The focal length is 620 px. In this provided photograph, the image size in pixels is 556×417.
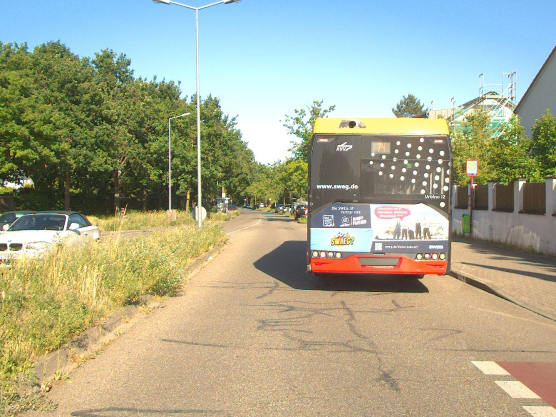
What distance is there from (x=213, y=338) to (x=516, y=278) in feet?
25.3

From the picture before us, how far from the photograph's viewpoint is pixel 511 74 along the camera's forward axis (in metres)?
53.3

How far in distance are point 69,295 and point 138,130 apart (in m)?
54.8

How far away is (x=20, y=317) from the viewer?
20.3 ft

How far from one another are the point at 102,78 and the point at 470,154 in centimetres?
4446

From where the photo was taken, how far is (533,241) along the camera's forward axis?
18.6 metres

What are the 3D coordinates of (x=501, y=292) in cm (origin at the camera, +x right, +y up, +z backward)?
(413, -148, -1135)

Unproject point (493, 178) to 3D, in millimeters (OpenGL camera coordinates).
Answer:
(7779, 1018, -22116)

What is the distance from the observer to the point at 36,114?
36707 millimetres

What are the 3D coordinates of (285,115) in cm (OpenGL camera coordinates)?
(73, 795, -5600)

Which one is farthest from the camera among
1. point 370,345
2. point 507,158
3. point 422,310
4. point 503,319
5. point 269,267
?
point 507,158

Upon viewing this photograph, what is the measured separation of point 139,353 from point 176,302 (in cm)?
331

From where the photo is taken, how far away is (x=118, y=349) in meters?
6.76

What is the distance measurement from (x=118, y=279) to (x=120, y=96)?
5501cm

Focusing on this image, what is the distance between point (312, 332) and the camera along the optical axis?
765 centimetres

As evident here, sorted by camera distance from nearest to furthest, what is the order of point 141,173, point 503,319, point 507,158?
point 503,319 < point 507,158 < point 141,173

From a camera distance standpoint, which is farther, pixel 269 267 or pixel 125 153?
pixel 125 153

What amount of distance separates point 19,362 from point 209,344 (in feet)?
7.40

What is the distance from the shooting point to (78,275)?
28.0 feet

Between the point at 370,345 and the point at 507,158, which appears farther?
the point at 507,158

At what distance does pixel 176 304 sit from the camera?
9716 mm

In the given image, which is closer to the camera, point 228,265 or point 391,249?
point 391,249

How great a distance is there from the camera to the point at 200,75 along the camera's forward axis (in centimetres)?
2329
